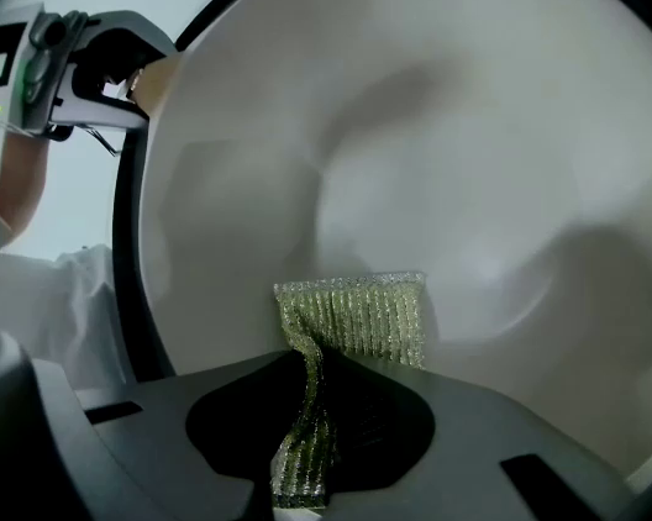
How far is the point at 404,94 located from the point at 488,210?
A: 0.047 m B: 0.092 m
B
What's the camera depth reading for the point at 389,190?
A: 0.109 m B: 0.037 m C: 0.022 m D: 0.064 m
A
The point at 387,343 is how far from the camera?
A: 0.108 m B: 0.041 m C: 0.066 m
A
